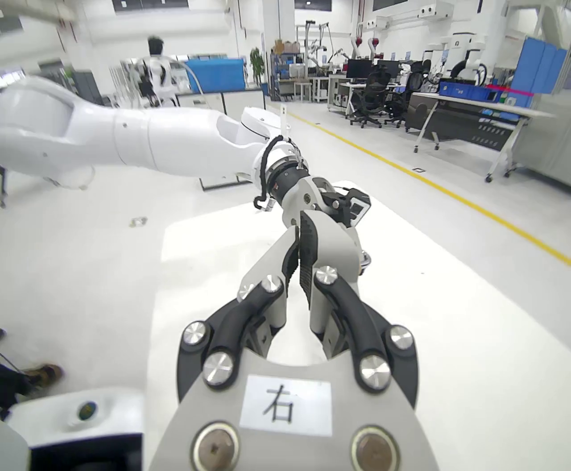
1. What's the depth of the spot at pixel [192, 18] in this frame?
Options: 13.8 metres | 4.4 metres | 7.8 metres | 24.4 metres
4.4 metres
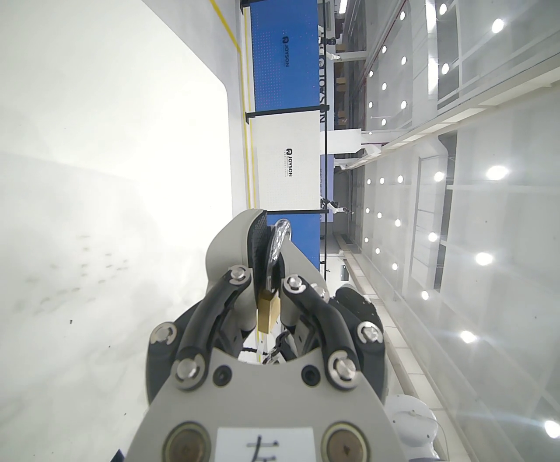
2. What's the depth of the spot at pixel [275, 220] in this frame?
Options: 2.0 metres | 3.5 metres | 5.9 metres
3.5 metres
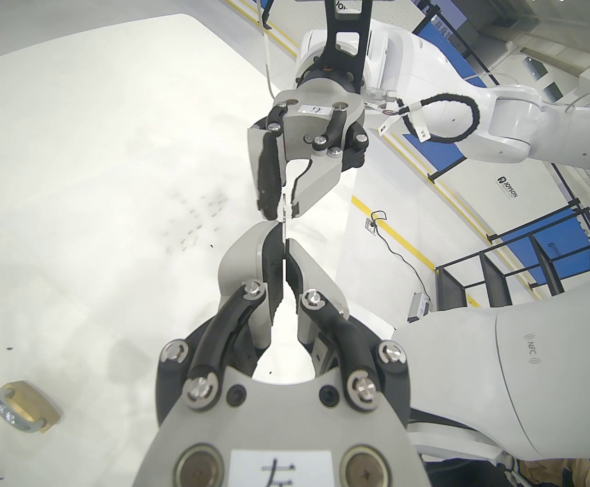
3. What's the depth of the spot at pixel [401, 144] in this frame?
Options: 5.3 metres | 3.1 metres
3.1 metres
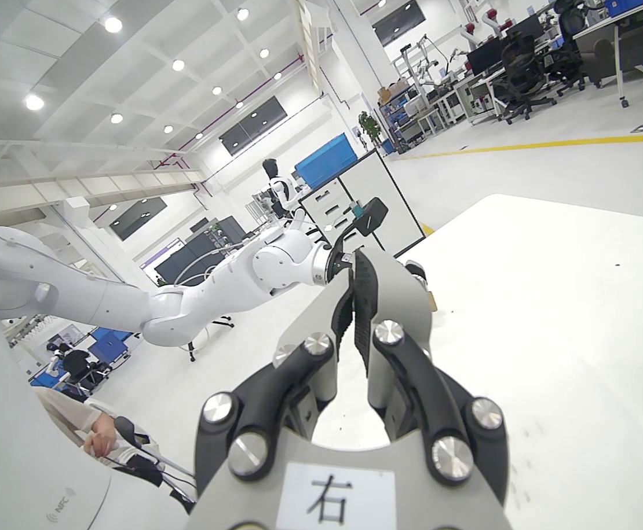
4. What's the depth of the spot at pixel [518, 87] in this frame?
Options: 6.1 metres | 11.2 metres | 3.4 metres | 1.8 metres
3.4 metres
